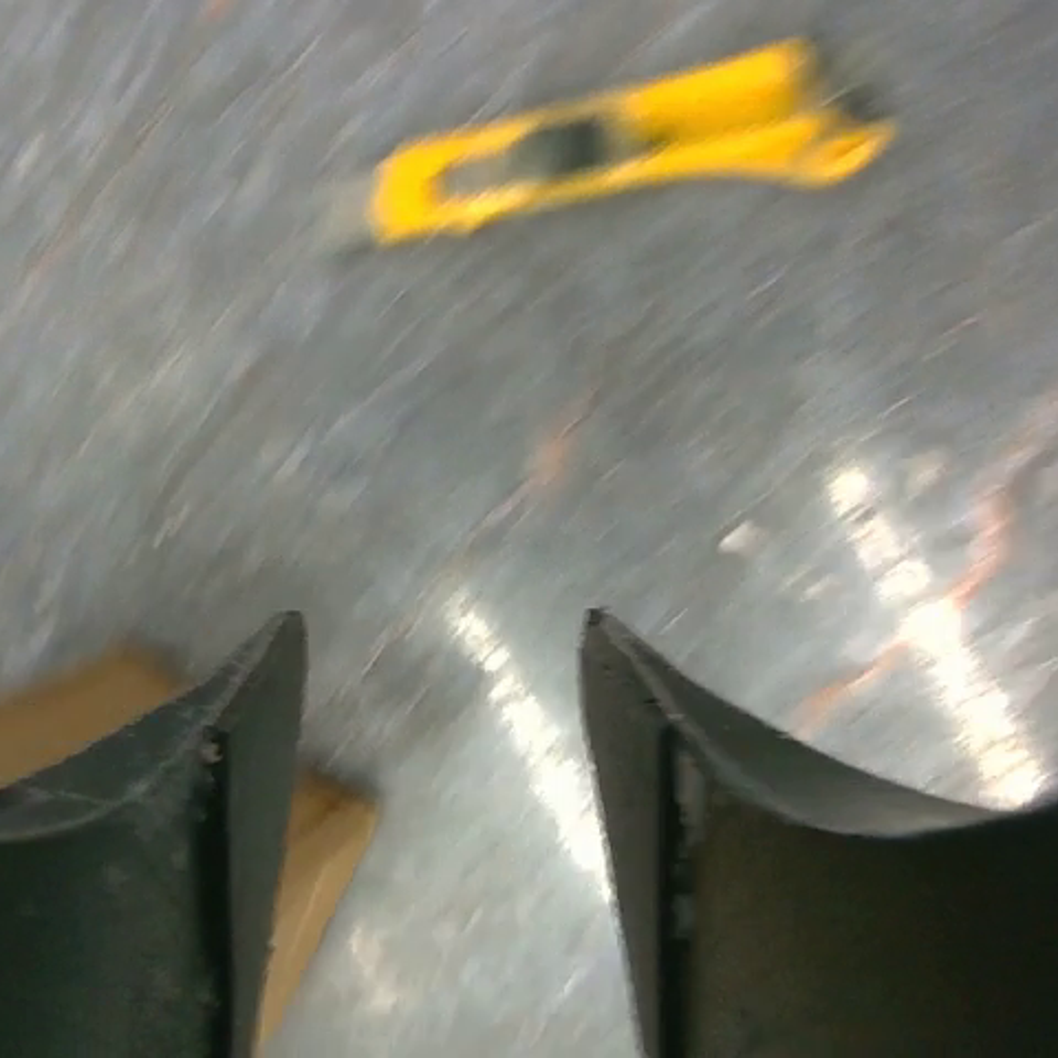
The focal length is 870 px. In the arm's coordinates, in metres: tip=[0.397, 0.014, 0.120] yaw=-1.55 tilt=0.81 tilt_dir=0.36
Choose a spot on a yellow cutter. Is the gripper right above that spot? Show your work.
Yellow cutter: at (759, 115)
Spot straight below the gripper: (565, 549)
Error right in the picture ≈ 0.050 m
Error up in the picture ≈ 0.110 m
Picture right, in the arm's axes = (cos(yaw), sin(yaw)) = (cos(-1.55), sin(-1.55)) = (0.021, -1.000)
Picture up, in the arm's axes = (-sin(yaw), cos(yaw)) = (1.000, 0.021)
Move = error right × picture right + error up × picture up = 0.050 × (0.021, -1.000) + 0.110 × (1.000, 0.021) = (0.111, -0.048) m
Goal = tip + move = (0.397, 0.014) + (0.111, -0.048) = (0.508, -0.034) m
Distance to move = √(0.111² + (-0.048)²) = 0.121 m
Lined up (within 0.02 m)? 0.121 ≥ 0.02, so no
